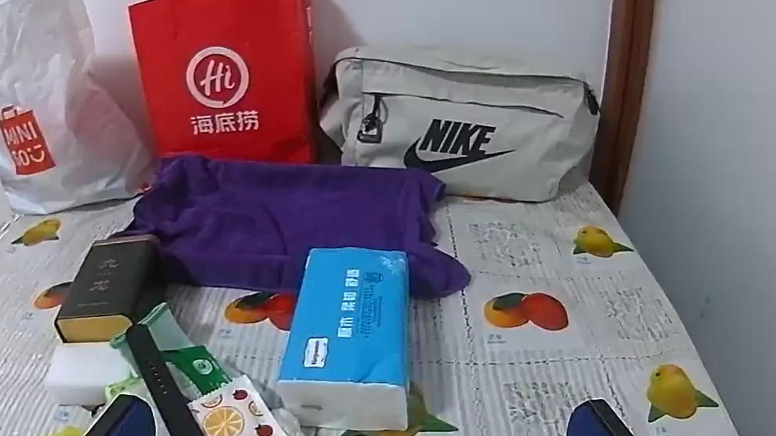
gripper aperture needed for the blue tissue pack at (345, 363)?
[A] 15 inches
[B] 3 inches
[C] 7 inches
B
Depth-wise, which is further back, the blue tissue pack at (345, 363) or the red paper bag at (226, 54)?
[A] the blue tissue pack
[B] the red paper bag
B
How far is it from the blue tissue pack at (345, 363) over to the purple towel at (231, 225)?
[A] 4 inches
[B] 12 inches
[C] 7 inches
B
